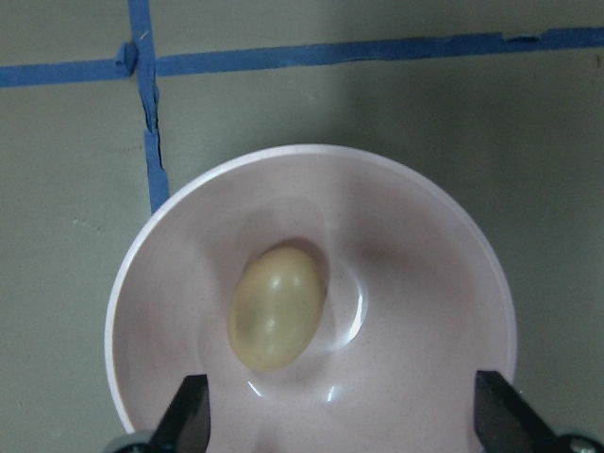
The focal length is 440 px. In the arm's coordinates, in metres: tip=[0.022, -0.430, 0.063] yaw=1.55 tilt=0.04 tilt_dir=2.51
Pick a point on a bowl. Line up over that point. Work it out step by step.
Bowl: at (418, 311)
Where the gripper would land: (327, 330)
Offset right in the image: about 0.042 m
Offset up in the image: about 0.014 m
Image right, in the arm's axes = (cos(yaw), sin(yaw)) = (cos(1.55), sin(1.55)) = (0.021, 1.000)
Image up, in the arm's axes = (-sin(yaw), cos(yaw)) = (-1.000, 0.021)
Move = offset right * image right + offset up * image up = 0.042 * (0.021, 1.000) + 0.014 * (-1.000, 0.021) = (-0.013, 0.042) m
New position = tip + move = (0.022, -0.430) + (-0.013, 0.042) = (0.009, -0.388) m
Length of the move = sqrt((-0.013)^2 + 0.042^2) = 0.044 m
Lined up before the move (within 0.02 m)? 0.044 >= 0.02, so no
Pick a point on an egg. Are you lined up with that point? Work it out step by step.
Egg: at (277, 302)
Where the gripper would land: (327, 330)
Offset right in the image: about -0.023 m
Offset up in the image: about 0.023 m
Image right, in the arm's axes = (cos(yaw), sin(yaw)) = (cos(1.55), sin(1.55)) = (0.021, 1.000)
Image up, in the arm's axes = (-sin(yaw), cos(yaw)) = (-1.000, 0.021)
Move = offset right * image right + offset up * image up = -0.023 * (0.021, 1.000) + 0.023 * (-1.000, 0.021) = (-0.023, -0.023) m
New position = tip + move = (0.022, -0.430) + (-0.023, -0.023) = (-0.001, -0.453) m
Length of the move = sqrt((-0.023)^2 + (-0.023)^2) = 0.033 m
Lined up (within 0.02 m)? 0.033 >= 0.02, so no
